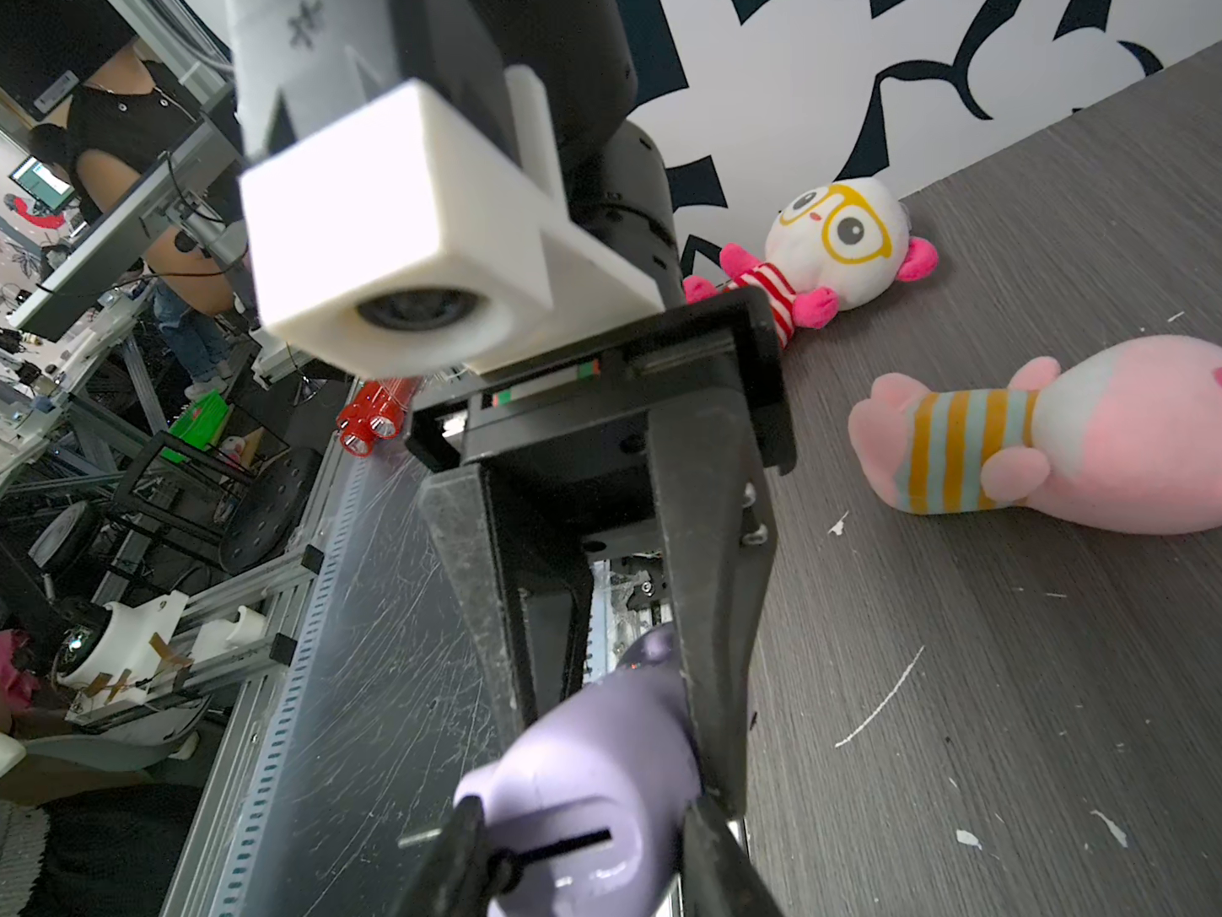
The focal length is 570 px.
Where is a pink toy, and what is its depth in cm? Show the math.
Location: (1148, 440)
Edge pixels: (1100, 353), (1106, 528)
Span in the image = √((1106 − 1100)² + (528 − 353)²) = 175 px
Real span ≈ 8.7 cm
Depth = focal length × real span ÷ span in the image = 570 × 8.7 ÷ 175 = 28.3 cm
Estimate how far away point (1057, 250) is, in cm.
44.3
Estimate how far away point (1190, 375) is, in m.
0.27
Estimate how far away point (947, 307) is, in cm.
46.6
